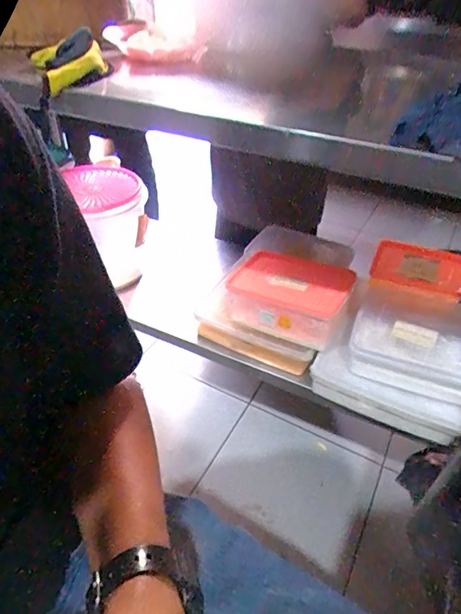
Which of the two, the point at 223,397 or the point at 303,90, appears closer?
the point at 303,90

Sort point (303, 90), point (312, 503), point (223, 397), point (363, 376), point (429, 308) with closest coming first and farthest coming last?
point (303, 90)
point (363, 376)
point (429, 308)
point (312, 503)
point (223, 397)

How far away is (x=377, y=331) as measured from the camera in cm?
84.3

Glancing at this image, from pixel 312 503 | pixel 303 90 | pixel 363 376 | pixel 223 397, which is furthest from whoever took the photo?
pixel 223 397

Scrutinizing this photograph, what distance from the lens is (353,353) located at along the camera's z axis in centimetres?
79.8

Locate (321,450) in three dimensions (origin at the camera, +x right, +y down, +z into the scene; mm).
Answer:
(251, 396, 1161)

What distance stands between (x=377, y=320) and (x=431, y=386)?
0.173m

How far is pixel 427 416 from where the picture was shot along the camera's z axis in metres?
0.737

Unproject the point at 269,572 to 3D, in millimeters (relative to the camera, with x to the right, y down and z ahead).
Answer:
(36, 248, 393)

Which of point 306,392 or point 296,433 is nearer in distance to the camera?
point 306,392

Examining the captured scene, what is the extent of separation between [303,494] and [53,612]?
881 millimetres

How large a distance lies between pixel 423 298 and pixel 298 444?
1.755ft

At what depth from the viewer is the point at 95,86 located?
63.9 cm

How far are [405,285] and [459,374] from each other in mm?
269

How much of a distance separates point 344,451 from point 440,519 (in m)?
0.273

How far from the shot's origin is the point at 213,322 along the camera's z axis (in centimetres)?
93.8

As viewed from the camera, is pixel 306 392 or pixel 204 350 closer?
pixel 306 392

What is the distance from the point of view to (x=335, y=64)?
45.4cm

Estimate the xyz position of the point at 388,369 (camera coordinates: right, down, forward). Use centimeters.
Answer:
(29.1, 11.6, 77.5)

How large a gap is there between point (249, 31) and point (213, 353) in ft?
2.011

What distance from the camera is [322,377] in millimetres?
816

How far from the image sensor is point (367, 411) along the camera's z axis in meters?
0.797

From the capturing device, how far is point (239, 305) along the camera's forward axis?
0.887 meters
